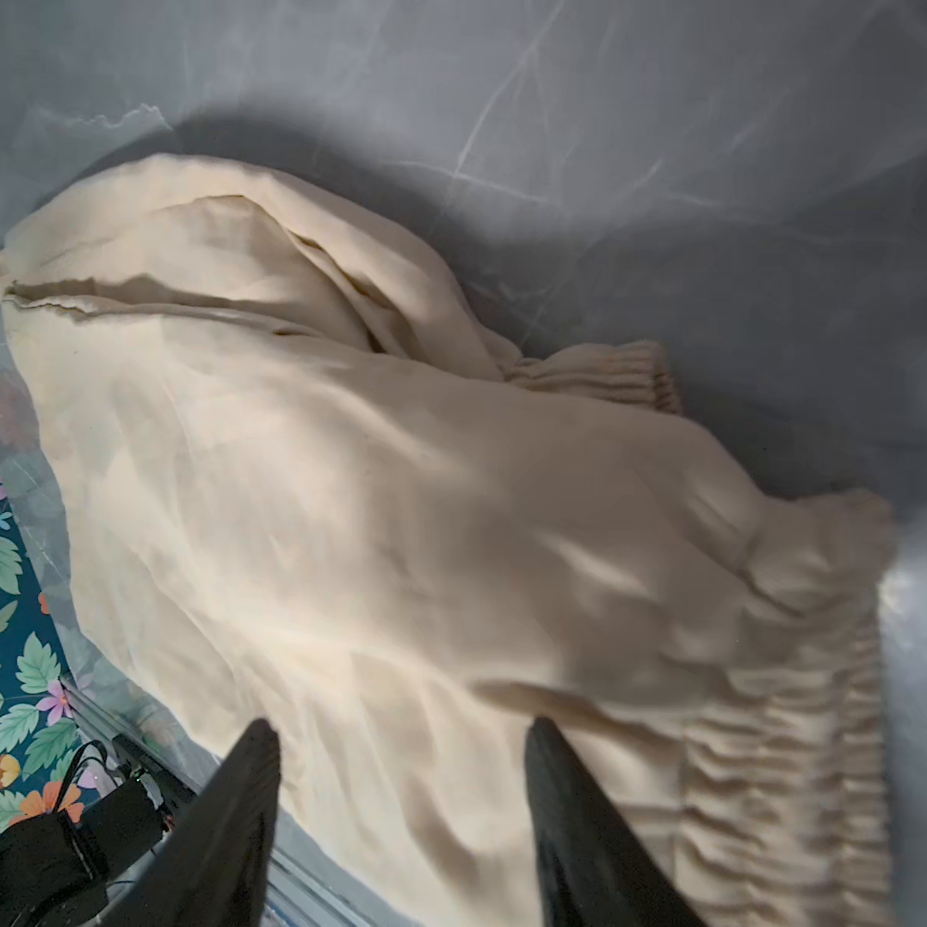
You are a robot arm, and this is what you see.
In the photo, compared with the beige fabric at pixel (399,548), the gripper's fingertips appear lower.
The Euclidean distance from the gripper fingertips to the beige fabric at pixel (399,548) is 3.8 centimetres.
